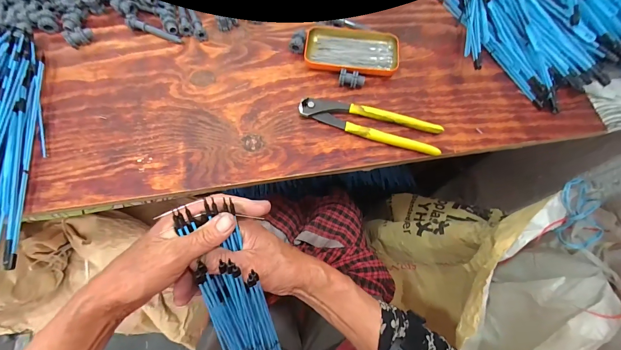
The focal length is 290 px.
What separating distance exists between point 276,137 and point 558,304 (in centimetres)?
55.1

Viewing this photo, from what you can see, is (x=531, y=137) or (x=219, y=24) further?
(x=219, y=24)

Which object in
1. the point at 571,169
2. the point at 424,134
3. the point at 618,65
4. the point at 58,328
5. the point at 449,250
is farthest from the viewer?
the point at 571,169

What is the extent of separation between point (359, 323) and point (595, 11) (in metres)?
0.615

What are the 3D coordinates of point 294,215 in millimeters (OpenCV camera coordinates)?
(-35, 88, 626)

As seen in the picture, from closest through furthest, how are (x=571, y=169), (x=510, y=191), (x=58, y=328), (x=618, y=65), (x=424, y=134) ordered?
1. (x=58, y=328)
2. (x=424, y=134)
3. (x=618, y=65)
4. (x=571, y=169)
5. (x=510, y=191)

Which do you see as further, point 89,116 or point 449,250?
point 449,250

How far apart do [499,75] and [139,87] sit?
0.577 metres

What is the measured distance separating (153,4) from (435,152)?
510 mm

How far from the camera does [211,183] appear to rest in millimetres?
380

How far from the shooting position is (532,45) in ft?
1.519

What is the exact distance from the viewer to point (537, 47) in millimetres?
462

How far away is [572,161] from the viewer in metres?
0.775

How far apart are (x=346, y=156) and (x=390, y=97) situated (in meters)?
0.128

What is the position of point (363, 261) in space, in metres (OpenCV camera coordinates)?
(0.103, 0.165, 0.553)

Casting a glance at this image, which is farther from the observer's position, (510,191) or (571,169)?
(510,191)

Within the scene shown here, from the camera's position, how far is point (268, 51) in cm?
47.5

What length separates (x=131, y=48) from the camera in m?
0.475

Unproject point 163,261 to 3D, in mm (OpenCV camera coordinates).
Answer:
(-122, 71, 238)

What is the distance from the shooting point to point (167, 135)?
1.339ft

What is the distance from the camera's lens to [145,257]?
24.0cm

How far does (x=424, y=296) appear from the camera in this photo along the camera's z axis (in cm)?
80.5

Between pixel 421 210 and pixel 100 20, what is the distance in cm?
85.4
